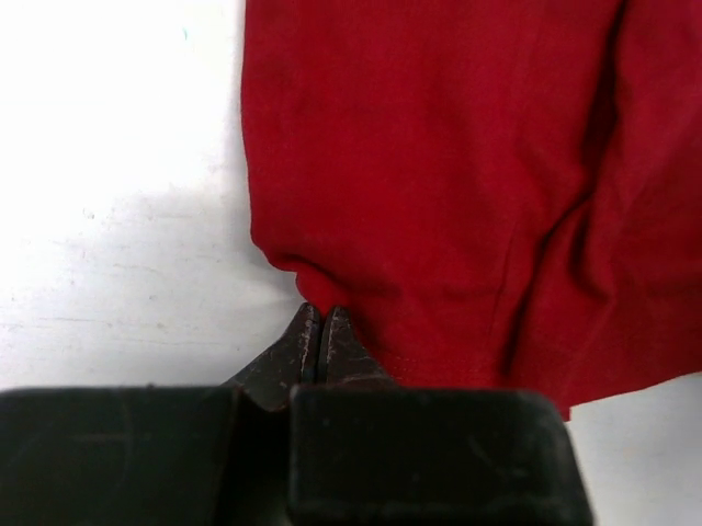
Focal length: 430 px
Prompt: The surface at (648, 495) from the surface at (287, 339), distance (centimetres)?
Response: about 19.3cm

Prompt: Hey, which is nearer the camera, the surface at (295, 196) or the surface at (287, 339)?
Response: the surface at (287, 339)

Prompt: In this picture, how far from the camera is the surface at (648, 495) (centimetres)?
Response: about 19.2cm

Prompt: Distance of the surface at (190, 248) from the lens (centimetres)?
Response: about 15.7cm

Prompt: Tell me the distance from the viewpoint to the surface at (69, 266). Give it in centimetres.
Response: about 15.4cm

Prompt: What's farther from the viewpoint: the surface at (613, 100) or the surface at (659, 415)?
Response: the surface at (659, 415)

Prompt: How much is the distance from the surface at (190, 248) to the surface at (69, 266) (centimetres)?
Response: about 4.4cm

